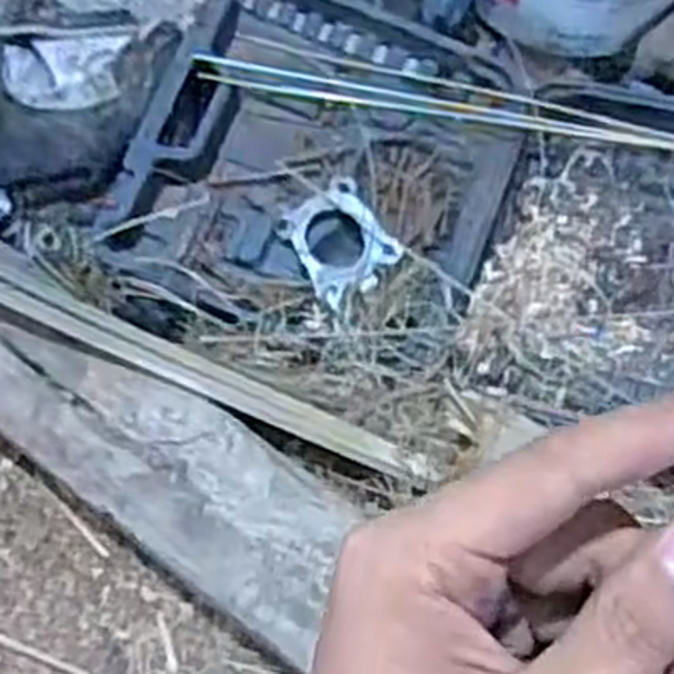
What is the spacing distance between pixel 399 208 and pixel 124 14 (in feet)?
1.031

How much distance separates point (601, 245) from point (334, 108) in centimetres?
26.2

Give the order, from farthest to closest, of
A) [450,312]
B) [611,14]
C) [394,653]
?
[611,14] → [450,312] → [394,653]

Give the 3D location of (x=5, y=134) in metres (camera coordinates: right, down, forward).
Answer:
(-0.267, -0.163, 0.953)

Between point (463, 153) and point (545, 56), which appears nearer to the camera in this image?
point (463, 153)

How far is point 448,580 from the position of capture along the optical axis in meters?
0.228

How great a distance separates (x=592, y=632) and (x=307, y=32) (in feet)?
2.907

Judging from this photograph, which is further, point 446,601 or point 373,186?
point 373,186

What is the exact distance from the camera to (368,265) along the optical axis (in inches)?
36.95

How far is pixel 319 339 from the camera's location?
888 millimetres

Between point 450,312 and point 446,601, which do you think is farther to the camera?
point 450,312

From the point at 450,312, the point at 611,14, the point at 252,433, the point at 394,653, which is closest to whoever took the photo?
the point at 394,653

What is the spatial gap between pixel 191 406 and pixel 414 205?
26.8 centimetres

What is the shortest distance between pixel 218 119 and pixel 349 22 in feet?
0.537

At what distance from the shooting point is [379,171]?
0.978 m

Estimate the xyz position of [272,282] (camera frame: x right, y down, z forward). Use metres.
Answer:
(-0.051, -0.043, 0.923)

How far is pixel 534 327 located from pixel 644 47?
0.326 metres

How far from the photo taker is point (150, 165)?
0.948m

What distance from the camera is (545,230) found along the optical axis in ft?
3.159

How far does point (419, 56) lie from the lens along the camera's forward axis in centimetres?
103.5

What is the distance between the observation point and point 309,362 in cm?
88.8

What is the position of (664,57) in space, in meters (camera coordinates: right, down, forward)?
(0.308, -0.261, 1.053)

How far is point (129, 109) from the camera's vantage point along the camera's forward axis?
0.971m
